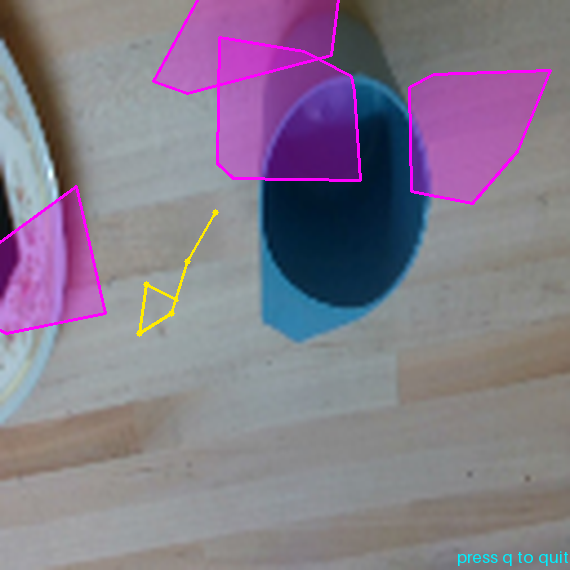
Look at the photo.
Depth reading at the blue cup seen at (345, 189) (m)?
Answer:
0.328 m
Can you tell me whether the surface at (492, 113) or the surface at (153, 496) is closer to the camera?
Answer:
The surface at (492, 113)
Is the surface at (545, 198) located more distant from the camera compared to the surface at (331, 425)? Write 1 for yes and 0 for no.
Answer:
0
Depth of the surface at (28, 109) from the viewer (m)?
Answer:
0.303 m
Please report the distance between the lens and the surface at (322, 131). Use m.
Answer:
0.323 m
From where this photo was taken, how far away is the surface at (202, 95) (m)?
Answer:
0.317 m
